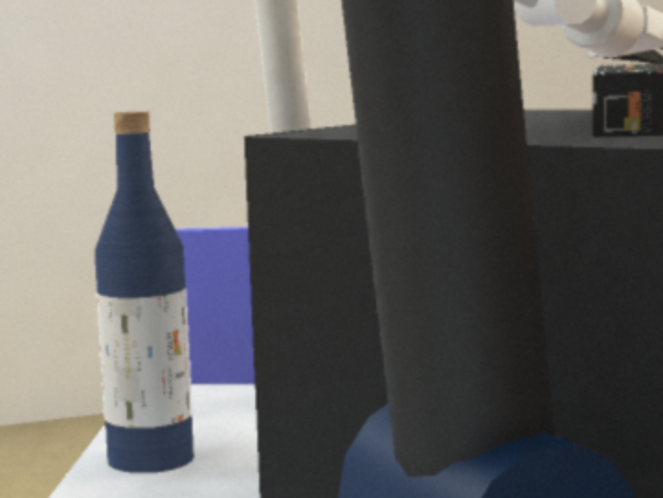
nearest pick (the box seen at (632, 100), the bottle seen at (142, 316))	the box
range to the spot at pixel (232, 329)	1481 millimetres
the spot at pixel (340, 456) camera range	833 millimetres
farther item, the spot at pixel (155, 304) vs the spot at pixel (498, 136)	the spot at pixel (155, 304)
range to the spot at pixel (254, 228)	863 millimetres
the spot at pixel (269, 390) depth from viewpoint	876 millimetres
